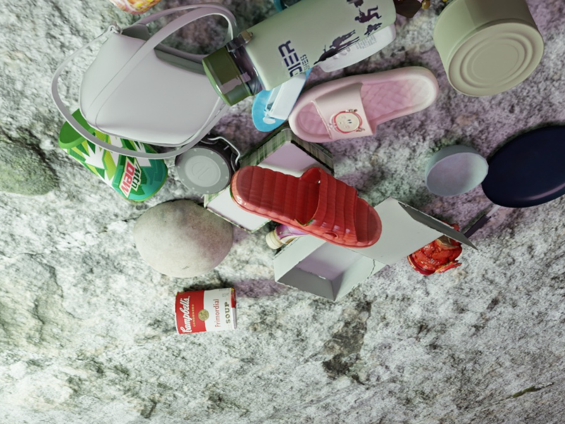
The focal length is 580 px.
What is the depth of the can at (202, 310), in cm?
118.7
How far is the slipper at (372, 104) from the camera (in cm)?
84.5
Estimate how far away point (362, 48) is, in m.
0.754
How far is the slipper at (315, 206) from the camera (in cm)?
87.5
